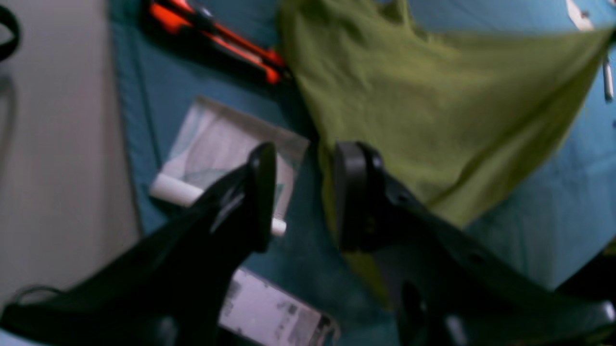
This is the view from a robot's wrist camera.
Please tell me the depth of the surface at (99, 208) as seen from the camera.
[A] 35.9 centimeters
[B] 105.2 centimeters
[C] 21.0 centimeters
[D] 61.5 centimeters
[C] 21.0 centimeters
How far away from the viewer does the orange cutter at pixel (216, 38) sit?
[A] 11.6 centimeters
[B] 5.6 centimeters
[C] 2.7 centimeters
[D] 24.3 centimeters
[D] 24.3 centimeters
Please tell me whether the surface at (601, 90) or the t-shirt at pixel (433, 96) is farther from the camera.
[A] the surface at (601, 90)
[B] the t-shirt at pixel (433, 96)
[A] the surface at (601, 90)
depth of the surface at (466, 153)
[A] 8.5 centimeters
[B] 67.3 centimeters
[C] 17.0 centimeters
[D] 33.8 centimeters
[D] 33.8 centimeters
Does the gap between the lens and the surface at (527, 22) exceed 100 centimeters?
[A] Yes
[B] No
[B] No
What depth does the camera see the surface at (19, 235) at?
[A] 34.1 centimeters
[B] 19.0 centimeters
[B] 19.0 centimeters
